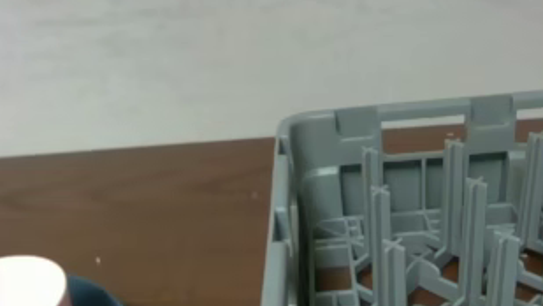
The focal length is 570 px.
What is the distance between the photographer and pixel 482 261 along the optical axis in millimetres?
326

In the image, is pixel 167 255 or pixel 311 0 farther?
pixel 311 0

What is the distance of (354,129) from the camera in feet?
1.324

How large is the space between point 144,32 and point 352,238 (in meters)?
0.314

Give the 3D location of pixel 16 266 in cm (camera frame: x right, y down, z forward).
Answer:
(-12.7, 5.7, 28.9)

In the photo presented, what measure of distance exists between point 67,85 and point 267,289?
18.13 inches

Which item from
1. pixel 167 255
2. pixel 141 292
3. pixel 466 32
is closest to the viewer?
pixel 141 292

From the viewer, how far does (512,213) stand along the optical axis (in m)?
0.398

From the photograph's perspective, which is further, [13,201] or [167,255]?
[13,201]

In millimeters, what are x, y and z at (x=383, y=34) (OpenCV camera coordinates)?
(111, -115, 566)

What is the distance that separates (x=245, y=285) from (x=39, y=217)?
0.232 m

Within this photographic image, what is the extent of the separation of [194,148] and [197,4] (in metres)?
0.147

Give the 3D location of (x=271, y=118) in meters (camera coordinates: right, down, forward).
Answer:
(0.001, -0.035, 0.611)

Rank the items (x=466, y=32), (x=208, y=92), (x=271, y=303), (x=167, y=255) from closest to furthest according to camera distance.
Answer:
(x=271, y=303), (x=167, y=255), (x=466, y=32), (x=208, y=92)

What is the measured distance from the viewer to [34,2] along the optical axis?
1.931 feet

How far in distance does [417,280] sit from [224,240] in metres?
0.162

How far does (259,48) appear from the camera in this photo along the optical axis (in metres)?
0.584

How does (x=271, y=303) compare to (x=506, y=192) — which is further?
(x=506, y=192)

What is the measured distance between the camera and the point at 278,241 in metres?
0.259

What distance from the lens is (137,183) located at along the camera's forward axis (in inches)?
22.01

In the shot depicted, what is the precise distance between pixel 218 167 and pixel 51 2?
0.228m

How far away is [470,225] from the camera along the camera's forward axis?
0.324 m

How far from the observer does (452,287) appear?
34.1 centimetres
